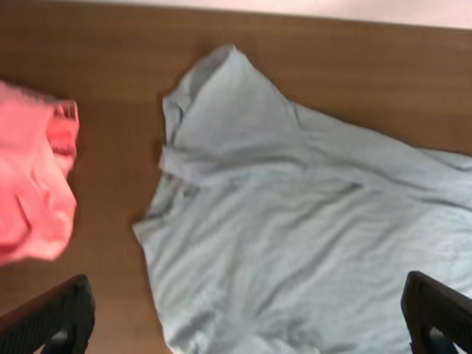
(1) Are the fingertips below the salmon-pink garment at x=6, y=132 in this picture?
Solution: yep
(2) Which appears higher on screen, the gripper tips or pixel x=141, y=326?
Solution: the gripper tips
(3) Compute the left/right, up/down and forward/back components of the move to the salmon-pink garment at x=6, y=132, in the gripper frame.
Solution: left: 28.4 centimeters, down: 4.2 centimeters, forward: 28.2 centimeters
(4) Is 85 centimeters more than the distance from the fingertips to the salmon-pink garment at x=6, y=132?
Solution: yep
